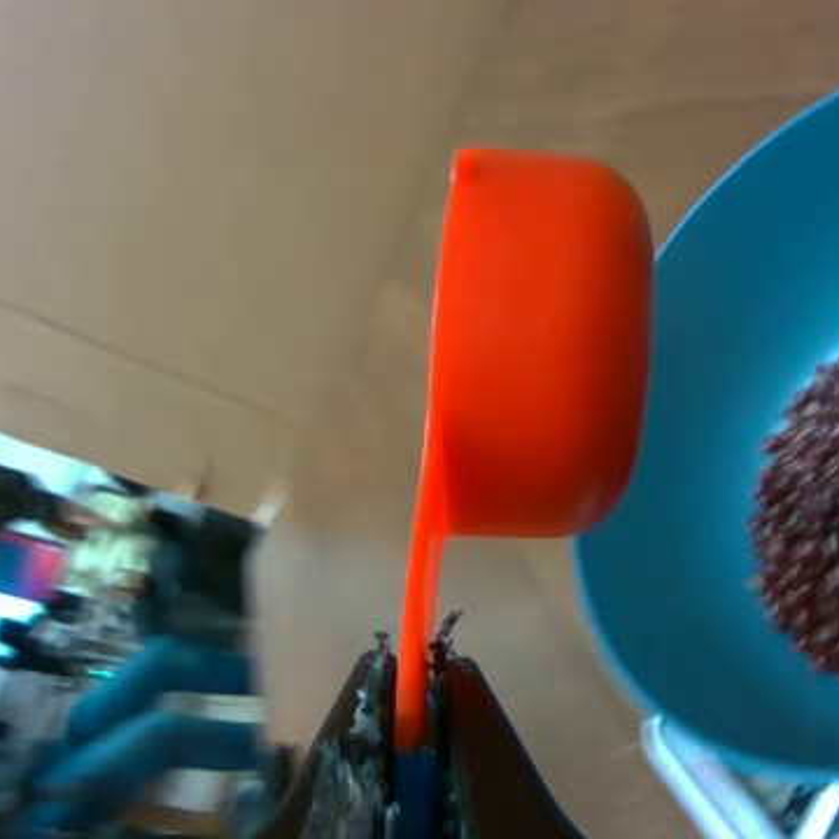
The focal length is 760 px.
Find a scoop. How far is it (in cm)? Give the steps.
Location: (539, 374)
Opposite edges: (424, 447), (630, 469)
Apparent span = √((630 - 424)² + (469 - 447)²) = 207 px
Real span ≈ 2.8 cm
Depth = focal length · real span / apparent span = 760 · 2.8 / 207 = 10.3 cm
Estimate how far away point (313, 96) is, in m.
0.859
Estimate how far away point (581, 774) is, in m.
0.339
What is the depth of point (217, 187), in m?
0.880
